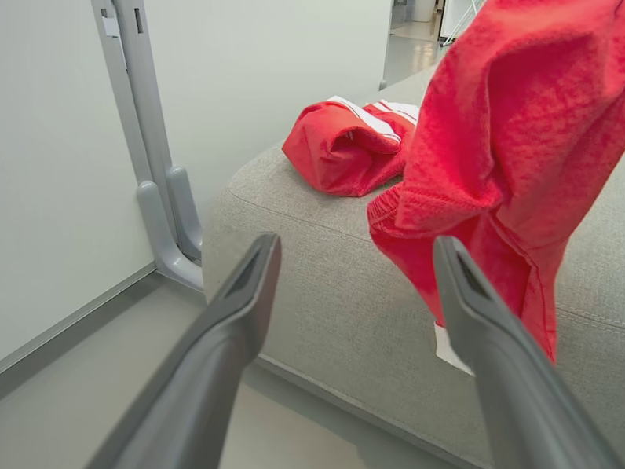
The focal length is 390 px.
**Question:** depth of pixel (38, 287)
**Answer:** 588 millimetres

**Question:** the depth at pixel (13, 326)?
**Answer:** 573 millimetres

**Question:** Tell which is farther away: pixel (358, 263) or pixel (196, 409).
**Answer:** Pixel (358, 263)

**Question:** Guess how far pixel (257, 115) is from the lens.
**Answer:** 890 millimetres

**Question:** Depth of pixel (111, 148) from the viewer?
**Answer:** 618 millimetres

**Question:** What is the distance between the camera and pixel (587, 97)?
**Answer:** 144 millimetres

